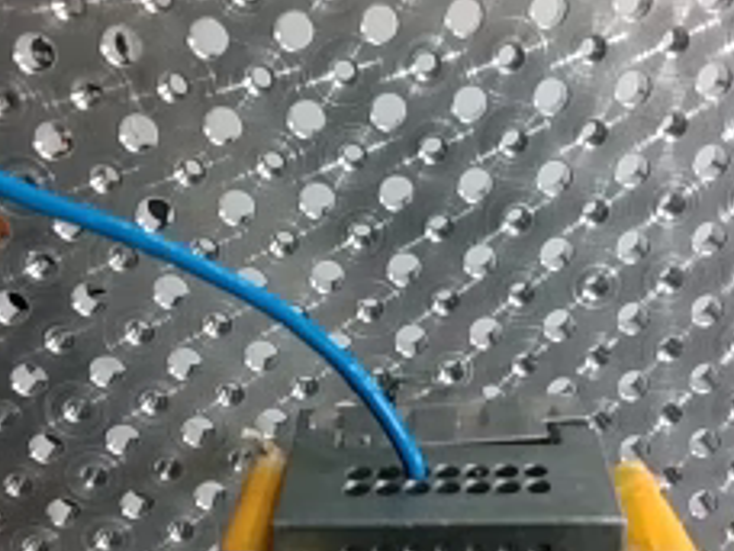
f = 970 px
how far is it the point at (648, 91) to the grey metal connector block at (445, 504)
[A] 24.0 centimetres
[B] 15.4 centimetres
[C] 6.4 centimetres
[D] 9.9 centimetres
[B]
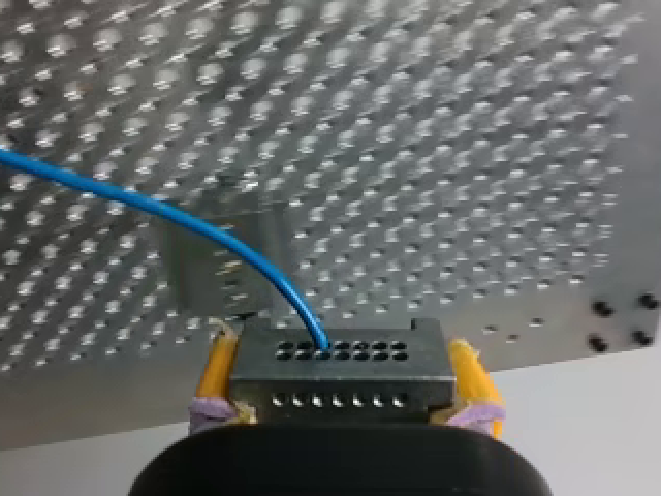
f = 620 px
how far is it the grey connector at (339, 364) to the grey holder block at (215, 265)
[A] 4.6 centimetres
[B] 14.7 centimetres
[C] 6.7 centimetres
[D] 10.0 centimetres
[D]
